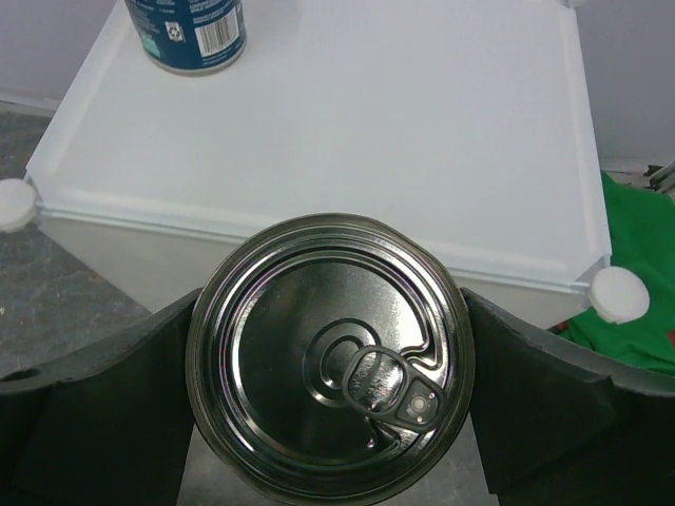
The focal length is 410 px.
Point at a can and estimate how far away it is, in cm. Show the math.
Location: (191, 37)
Endpoints: (140, 37), (246, 37)
Size in pixels = 246 - 140 = 106 px
True size ≈ 7.9 cm
Depth = focal length × true size / size in pixels = 410 × 7.9 / 106 = 30.6 cm
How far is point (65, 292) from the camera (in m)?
0.561
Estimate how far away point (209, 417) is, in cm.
10.9
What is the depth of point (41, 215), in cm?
27.3
